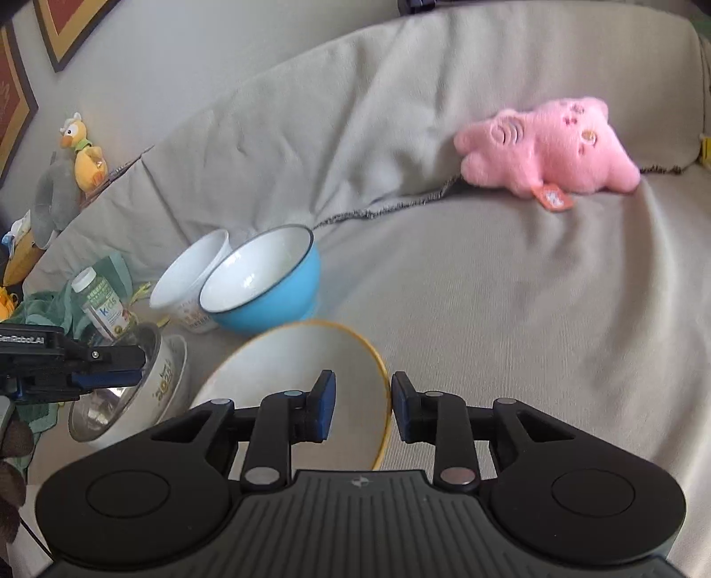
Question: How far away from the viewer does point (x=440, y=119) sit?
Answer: Approx. 41.2 cm.

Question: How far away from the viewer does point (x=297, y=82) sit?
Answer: Approx. 41.5 cm.

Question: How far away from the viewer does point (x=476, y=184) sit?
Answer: Approx. 39.4 cm.

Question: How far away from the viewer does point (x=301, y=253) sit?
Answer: Approx. 34.9 cm.

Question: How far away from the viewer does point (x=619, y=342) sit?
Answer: Approx. 18.2 cm.

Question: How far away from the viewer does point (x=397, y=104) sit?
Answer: Approx. 40.9 cm.

